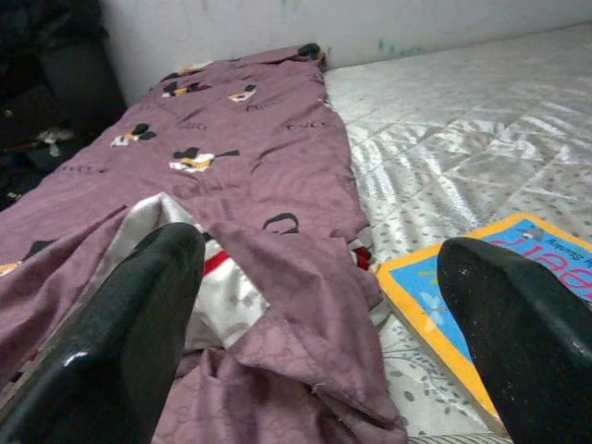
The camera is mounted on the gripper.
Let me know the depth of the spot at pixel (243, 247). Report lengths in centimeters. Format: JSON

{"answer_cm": 26.3}

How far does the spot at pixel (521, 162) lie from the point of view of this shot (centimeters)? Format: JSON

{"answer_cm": 51.1}

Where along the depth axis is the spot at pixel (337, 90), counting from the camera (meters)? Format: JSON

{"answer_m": 1.085}

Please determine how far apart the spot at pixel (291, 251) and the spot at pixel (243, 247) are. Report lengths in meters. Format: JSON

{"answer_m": 0.034}

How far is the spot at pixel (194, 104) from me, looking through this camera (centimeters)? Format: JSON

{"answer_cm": 106.7}

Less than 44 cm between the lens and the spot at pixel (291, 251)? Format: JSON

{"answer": true}

